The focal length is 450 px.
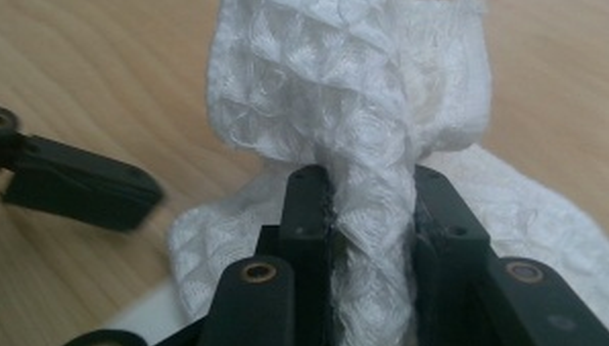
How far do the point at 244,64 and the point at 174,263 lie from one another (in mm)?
72

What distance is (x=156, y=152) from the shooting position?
0.591 feet

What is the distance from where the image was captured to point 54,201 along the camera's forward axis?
13.4 cm

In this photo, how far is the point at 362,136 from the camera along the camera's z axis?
8.2 centimetres

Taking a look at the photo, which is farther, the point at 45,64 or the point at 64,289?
the point at 45,64

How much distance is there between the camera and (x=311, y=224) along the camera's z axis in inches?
2.94

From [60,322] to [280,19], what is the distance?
11.8 centimetres

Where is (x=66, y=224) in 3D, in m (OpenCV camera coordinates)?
(-0.085, 0.018, 0.162)

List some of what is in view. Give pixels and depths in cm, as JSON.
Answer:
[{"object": "bunched white waffle cloth", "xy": [352, 62], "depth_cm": 8.4}]

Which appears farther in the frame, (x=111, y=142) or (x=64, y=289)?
(x=111, y=142)

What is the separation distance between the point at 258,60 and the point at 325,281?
0.045 metres

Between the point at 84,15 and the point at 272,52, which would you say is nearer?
the point at 272,52

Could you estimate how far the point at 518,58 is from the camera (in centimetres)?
21.1

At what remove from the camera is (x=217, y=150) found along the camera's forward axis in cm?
18.0

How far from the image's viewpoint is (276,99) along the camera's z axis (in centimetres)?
9.0

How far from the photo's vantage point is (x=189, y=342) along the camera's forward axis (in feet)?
0.211

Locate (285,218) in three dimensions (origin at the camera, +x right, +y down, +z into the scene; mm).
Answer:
(-3, 8, 77)

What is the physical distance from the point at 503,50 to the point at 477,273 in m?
0.177
